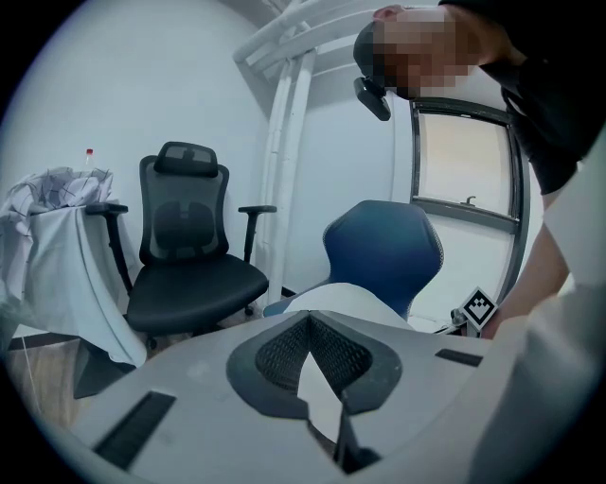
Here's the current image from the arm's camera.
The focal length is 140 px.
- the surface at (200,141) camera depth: 66 centimetres.
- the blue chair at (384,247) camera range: 50 centimetres.
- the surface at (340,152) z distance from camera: 78 centimetres.
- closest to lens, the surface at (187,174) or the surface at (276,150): The surface at (187,174).
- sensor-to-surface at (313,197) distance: 91 centimetres.
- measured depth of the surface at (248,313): 88 centimetres.
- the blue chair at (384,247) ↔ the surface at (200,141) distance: 116 centimetres.
